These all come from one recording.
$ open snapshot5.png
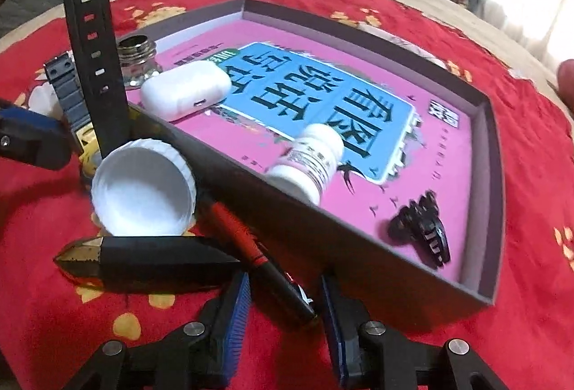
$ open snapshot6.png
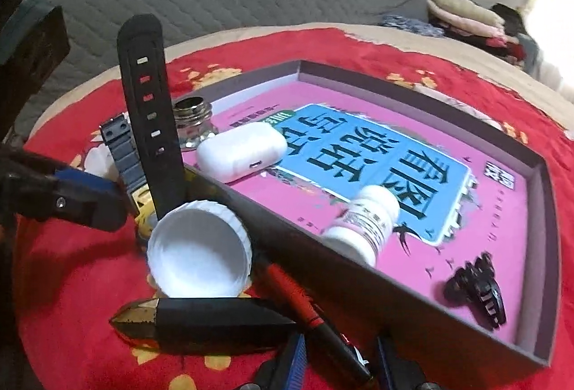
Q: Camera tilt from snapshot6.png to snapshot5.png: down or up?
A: down
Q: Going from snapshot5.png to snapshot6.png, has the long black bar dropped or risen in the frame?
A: dropped
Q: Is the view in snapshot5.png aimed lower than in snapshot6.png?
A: yes
